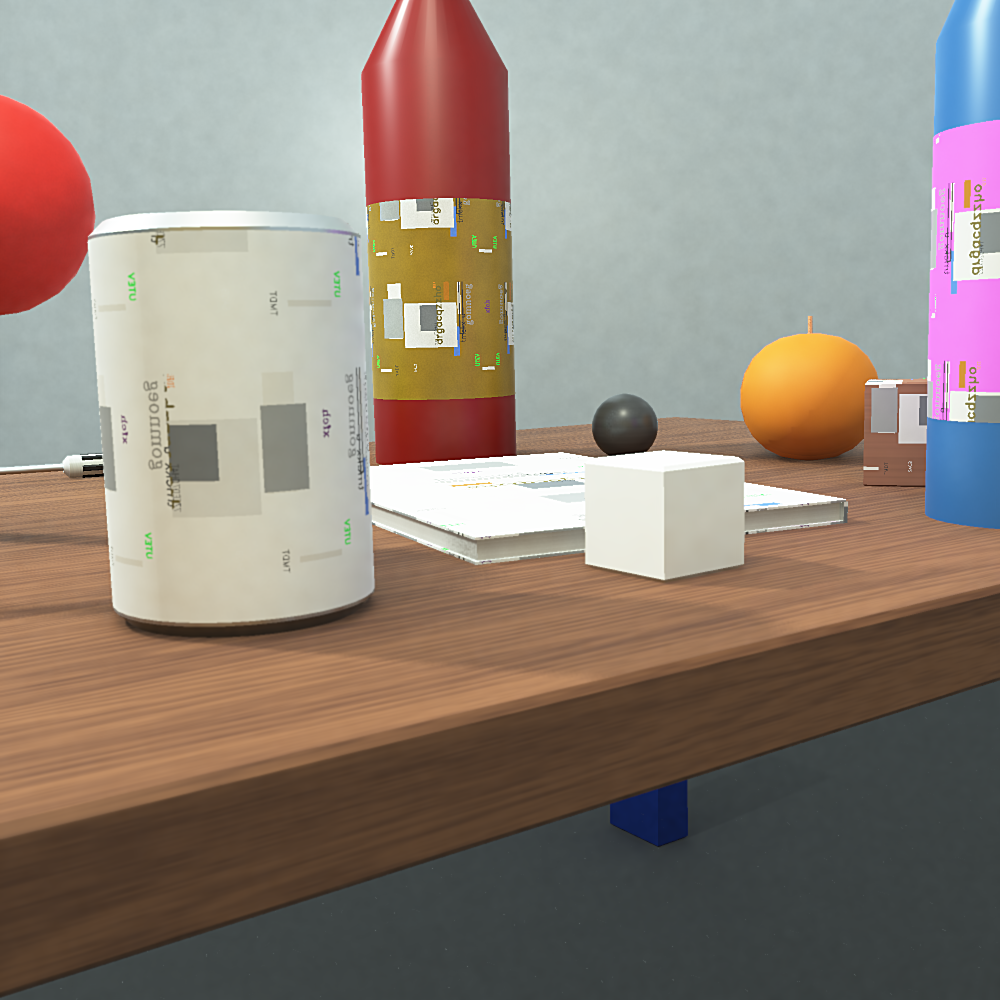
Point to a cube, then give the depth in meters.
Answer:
(664, 514), 0.370 meters

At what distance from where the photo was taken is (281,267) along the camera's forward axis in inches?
12.16

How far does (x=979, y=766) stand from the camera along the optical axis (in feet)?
7.25

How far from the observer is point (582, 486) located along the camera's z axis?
537 mm

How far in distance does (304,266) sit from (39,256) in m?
0.15

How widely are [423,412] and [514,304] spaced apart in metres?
3.17

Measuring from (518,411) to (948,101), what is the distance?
11.225ft

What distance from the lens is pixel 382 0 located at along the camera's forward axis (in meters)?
3.73

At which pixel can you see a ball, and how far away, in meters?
(624,425), 0.711 meters

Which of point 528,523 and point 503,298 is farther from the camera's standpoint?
point 503,298

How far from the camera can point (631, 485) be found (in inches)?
14.97

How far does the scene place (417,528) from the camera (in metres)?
0.46

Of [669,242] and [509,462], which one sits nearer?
[509,462]

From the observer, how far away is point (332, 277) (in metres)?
0.32

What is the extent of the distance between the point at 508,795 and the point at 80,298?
3.98 meters

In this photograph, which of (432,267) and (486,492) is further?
(432,267)

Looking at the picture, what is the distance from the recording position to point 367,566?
0.34 meters

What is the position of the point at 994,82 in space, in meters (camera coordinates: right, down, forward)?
(0.179, -0.151, 0.440)

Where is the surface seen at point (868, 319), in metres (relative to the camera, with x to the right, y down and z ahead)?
(1.143, -0.560, 3.759)
